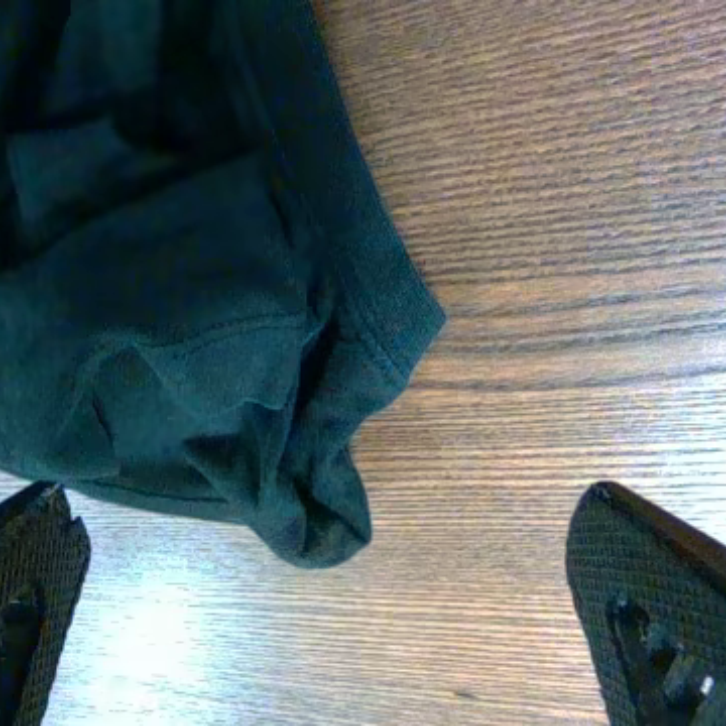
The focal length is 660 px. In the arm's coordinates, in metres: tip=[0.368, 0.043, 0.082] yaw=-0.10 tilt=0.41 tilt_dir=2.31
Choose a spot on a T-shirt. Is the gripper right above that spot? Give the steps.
T-shirt: pixel (49, 273)
Spot straight below the gripper: (428, 434)
Gap right in the image ~ -0.109 m
Gap up in the image ~ 0.043 m
Image right, in the arm's axes = (cos(yaw), sin(yaw)) = (cos(-0.10), sin(-0.10)) = (0.995, -0.100)
Image up, in the arm's axes = (-sin(yaw), cos(yaw)) = (0.100, 0.995)
Move = gap right * image right + gap up * image up = -0.109 * (0.995, -0.100) + 0.043 * (0.100, 0.995) = (-0.104, 0.054) m
New position = tip + move = (0.368, 0.043) + (-0.104, 0.054) = (0.264, 0.097) m
Distance to move = sqrt((-0.104)**2 + 0.054**2) = 0.117 m
Lined up (within 0.02 m)? 0.117 >= 0.02, so no
